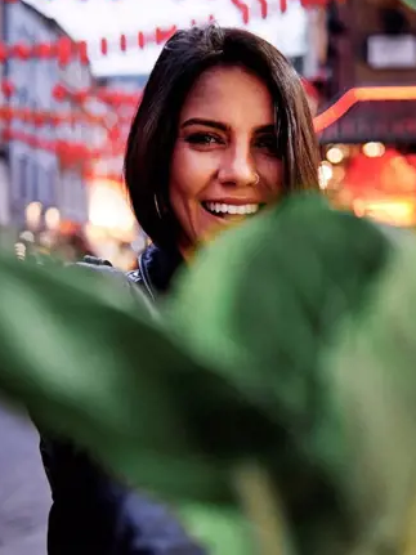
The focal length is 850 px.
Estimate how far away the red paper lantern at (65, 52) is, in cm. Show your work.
Endpoints: (65, 36), (63, 64)
True span ≈ 28.4 cm
Apparent span = √((65 - 63)² + (64 - 36)²) = 28 px
Depth = focal length × true span / apparent span = 850 × 28.4 / 28 = 862.1 cm
